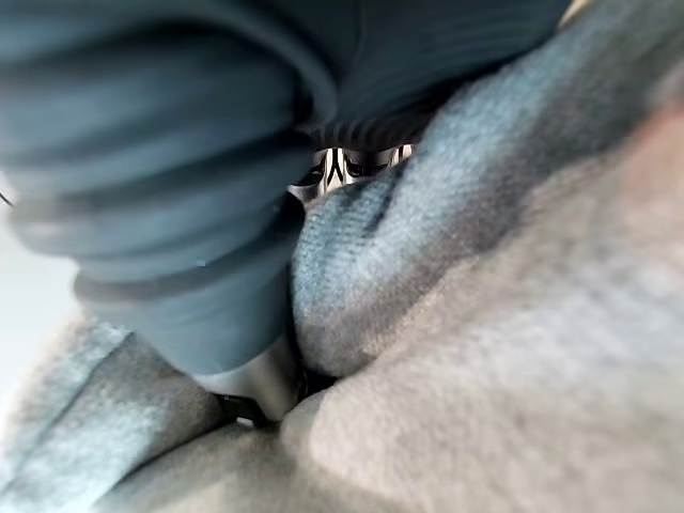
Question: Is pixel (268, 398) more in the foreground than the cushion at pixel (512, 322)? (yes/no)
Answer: no

